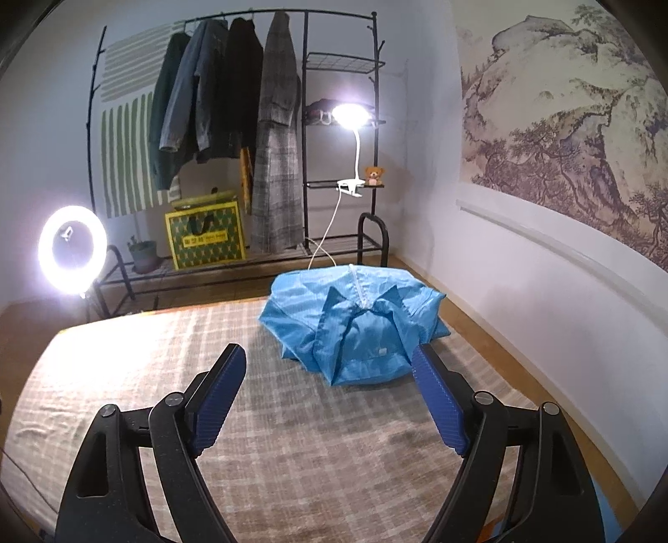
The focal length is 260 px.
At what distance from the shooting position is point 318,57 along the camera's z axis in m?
0.797

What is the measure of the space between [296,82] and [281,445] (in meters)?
1.025

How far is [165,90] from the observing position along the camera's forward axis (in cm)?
58.5

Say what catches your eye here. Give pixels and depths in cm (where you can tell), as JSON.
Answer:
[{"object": "ring light", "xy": [72, 247]}, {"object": "blue jacket", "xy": [355, 322], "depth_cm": 43.8}, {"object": "clip lamp", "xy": [350, 115], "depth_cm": 76.3}, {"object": "landscape mural", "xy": [563, 117]}, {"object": "yellow-green box", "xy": [204, 238], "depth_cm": 99.7}, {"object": "clothes rack", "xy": [304, 104], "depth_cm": 92.1}]

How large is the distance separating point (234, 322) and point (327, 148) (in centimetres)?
122.5

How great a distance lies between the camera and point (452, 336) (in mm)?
533

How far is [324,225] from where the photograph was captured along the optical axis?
5.369ft

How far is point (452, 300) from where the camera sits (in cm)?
125.2

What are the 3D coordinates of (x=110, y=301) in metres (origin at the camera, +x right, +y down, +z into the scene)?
(-1.251, 0.138, 1.071)

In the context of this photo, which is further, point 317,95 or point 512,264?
point 317,95

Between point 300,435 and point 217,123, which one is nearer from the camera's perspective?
point 300,435

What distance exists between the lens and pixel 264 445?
0.303 meters

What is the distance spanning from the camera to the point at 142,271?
1.013m

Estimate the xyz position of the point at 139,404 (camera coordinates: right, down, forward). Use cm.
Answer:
(-34.3, 23.0, 32.8)

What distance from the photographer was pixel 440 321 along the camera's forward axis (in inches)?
18.00

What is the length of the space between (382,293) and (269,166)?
61.3cm

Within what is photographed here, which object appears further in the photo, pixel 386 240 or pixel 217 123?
pixel 386 240

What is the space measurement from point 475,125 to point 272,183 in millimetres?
902
